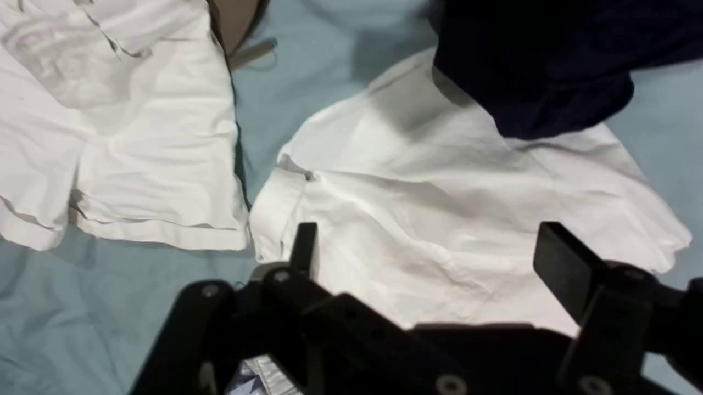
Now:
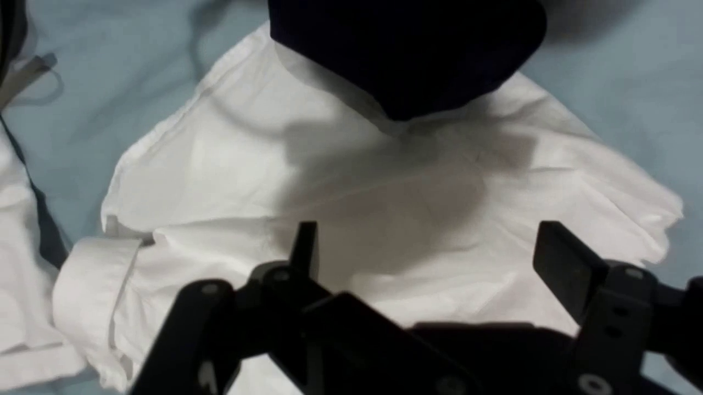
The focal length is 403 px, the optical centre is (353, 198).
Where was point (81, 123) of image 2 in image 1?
[283, 88]
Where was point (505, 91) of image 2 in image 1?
[587, 134]
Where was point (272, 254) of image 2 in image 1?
[400, 206]
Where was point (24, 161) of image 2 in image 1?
[236, 105]
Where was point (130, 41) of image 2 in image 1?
[331, 40]
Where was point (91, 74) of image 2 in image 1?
[298, 57]
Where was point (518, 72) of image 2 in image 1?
[602, 123]
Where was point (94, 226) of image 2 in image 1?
[271, 158]
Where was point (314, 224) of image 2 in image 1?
on the gripper
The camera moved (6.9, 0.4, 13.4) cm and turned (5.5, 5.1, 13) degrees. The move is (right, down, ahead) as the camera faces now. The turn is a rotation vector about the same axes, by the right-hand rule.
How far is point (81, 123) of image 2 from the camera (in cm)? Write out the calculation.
Match in image 1: (283, 88)
Lens distortion: small
Corrected for the turn = (283, 88) rotated by (-5.5, -5.1, -13) degrees = (229, 149)
Shift in x = 229 - 81 = 148 px
Pixels from centre = 229 - 353 = -124 px
Depth = (focal length * move right - pixels from centre * move ahead) / shift = (403 * 6.9 - (-124) * 13.4) / 148 = (2780.7 - (-1661.6)) / 148 = 4442.3 / 148 = 30.0 cm
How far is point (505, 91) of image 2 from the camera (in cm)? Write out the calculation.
Match in image 1: (587, 134)
Lens distortion: small
Corrected for the turn = (587, 134) rotated by (-5.5, -5.1, -13) degrees = (524, 131)
Shift in y = 131 - 91 = 40 px
Pixels from centre = 131 - 198 = -67 px
Depth = (focal length * move down - pixels from centre * move ahead) / shift = (403 * 0.4 - (-67) * 13.4) / 40 = (161.2 - (-897.8)) / 40 = 1059 / 40 = 26.5 cm
